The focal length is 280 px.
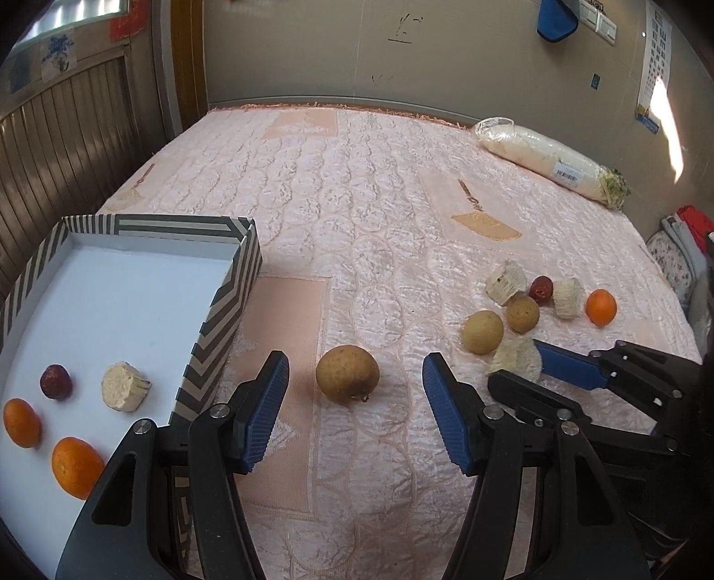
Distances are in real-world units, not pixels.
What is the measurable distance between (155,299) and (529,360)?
0.228 meters

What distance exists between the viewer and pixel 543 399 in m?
0.100

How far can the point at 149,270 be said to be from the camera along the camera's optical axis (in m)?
0.160

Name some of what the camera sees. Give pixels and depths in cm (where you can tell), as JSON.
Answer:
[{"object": "pale cut chunk", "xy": [125, 386], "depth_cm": 9.5}, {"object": "plastic-wrapped white radish", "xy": [550, 162], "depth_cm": 31.7}, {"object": "striped box", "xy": [232, 286], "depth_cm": 12.8}, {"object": "wooden panelled wall", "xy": [64, 146]}, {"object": "brown round fruit", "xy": [347, 374], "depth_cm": 11.4}, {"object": "red date", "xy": [55, 382]}]

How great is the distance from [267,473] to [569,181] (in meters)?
0.511

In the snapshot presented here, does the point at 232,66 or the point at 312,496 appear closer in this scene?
the point at 312,496

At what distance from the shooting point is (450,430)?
0.261 feet

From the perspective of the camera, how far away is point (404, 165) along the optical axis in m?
0.290

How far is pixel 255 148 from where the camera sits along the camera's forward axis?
0.953 ft

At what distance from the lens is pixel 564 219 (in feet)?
0.918

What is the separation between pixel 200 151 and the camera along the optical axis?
0.950ft

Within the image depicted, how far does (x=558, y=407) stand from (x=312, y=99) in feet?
2.264

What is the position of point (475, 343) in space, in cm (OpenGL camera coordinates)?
(6.6, -3.0, -14.3)

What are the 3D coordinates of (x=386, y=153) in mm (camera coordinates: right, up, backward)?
(36, 166, -308)

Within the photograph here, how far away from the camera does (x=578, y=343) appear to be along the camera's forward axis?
16.0 centimetres

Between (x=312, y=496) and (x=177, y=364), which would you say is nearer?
(x=312, y=496)

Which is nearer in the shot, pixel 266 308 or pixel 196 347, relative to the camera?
pixel 196 347

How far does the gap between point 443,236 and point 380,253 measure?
6.0 cm
